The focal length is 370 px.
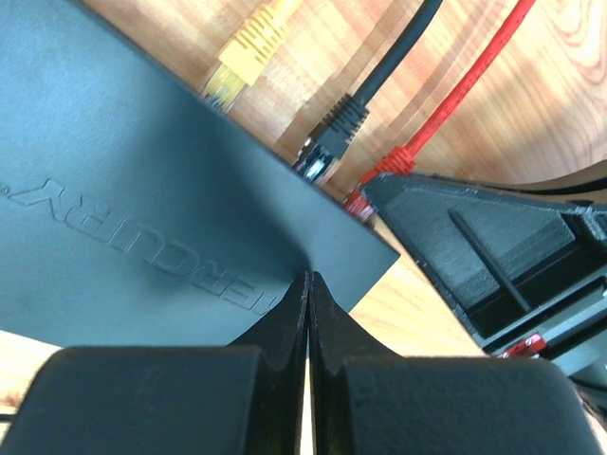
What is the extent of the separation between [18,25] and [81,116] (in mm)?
22

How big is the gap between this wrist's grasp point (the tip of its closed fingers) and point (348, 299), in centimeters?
2.5

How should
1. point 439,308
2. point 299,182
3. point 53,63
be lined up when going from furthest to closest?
point 439,308, point 299,182, point 53,63

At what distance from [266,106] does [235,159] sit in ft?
0.108

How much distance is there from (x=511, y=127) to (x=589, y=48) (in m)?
0.050

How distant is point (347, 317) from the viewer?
9.9 centimetres

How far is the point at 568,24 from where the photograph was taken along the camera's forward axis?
0.545 feet

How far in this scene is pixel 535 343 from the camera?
0.140m

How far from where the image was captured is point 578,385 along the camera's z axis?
0.159 meters

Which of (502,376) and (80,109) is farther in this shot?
(80,109)

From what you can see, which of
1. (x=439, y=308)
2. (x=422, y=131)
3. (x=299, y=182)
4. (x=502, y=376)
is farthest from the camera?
(x=439, y=308)

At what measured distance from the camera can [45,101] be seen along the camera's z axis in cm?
9.3

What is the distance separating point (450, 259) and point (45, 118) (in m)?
0.142

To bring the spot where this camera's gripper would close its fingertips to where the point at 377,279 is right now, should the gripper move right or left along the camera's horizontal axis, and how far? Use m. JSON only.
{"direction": "right", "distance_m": 0.031}

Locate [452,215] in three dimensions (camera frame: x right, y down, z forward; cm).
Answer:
(5.5, -0.6, 14.3)

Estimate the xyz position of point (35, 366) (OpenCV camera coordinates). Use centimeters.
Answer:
(-11.6, 5.8, 15.5)

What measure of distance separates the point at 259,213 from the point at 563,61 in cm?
16.4

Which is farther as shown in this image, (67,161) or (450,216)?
(450,216)

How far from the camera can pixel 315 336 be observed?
0.086 meters

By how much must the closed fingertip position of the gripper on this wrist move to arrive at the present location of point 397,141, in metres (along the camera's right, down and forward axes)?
(0.040, -0.060, 0.015)

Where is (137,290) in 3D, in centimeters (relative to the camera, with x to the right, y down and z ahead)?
(-5.9, 2.1, 12.6)

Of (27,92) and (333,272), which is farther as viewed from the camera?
(333,272)

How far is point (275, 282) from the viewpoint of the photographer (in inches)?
5.69

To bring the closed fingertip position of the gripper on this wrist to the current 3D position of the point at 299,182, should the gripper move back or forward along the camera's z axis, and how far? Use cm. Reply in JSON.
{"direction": "back", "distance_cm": 2.0}

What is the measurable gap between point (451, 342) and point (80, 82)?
24.8cm

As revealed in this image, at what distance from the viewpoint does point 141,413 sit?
0.030 meters

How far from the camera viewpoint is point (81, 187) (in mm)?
106
